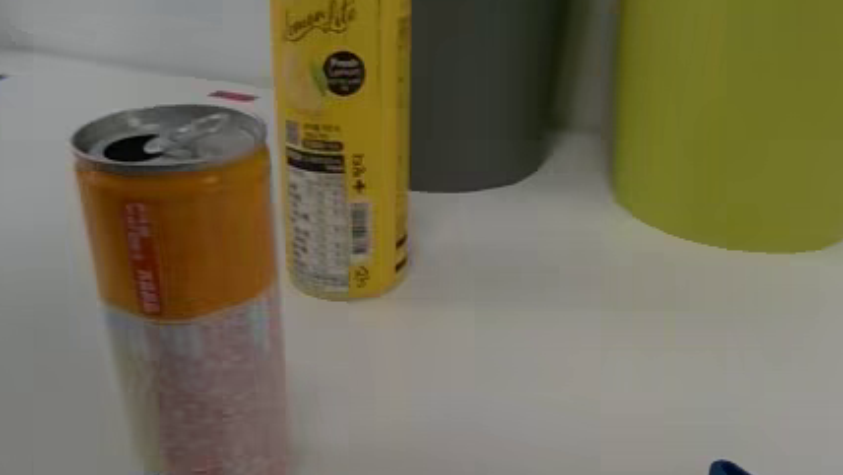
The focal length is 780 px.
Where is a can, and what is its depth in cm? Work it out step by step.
Location: (184, 306)
Opposite edges: (111, 332), (279, 306)
Size in pixels = sqrt((279 - 111)**2 + (332 - 306)**2) = 170 px
Actual size ~ 4.8 cm
Depth = focal length * actual size / size in pixels = 780 * 4.8 / 170 = 22.0 cm
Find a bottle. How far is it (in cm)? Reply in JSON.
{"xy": [341, 91], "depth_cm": 33.9}
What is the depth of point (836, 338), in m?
0.38
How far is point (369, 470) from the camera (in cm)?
28.9
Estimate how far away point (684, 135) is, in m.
0.44
